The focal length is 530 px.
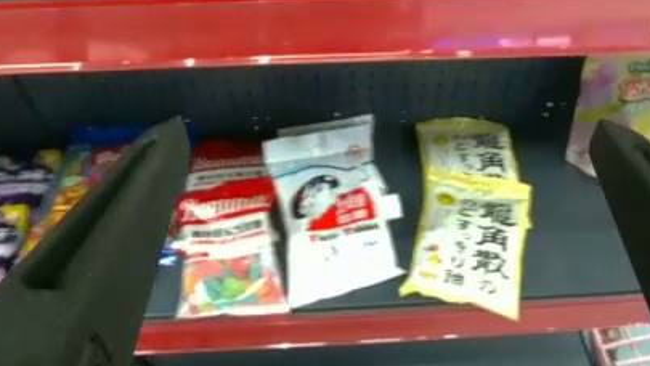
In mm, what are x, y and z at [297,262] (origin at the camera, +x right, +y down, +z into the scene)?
(-32, 93, 634)

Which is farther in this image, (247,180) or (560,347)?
(560,347)

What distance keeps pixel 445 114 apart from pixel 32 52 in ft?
1.94

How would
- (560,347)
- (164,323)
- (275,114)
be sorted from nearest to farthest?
(164,323) → (275,114) → (560,347)

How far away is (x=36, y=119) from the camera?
0.76 metres

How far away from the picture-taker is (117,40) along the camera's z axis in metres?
0.30

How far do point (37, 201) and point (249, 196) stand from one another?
0.29m

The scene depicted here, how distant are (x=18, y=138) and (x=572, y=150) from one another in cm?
79.6

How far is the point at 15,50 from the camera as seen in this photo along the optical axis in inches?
11.90

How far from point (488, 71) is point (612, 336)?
60.1cm

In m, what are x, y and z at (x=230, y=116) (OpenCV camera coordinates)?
(-0.137, -0.098, 0.774)

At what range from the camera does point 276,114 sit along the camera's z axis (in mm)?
773

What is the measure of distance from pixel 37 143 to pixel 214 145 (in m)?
0.26

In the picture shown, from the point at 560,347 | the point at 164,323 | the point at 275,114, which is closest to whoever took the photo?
the point at 164,323

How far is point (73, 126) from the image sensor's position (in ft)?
2.53

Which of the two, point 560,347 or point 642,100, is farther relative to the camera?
point 560,347

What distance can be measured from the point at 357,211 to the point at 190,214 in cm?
20.5

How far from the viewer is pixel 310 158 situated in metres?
0.69

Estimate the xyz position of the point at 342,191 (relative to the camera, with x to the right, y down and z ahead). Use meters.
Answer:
(0.023, 0.010, 0.666)

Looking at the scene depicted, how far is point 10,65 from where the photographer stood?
305 millimetres

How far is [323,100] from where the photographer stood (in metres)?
0.76

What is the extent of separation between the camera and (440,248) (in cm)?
63.5
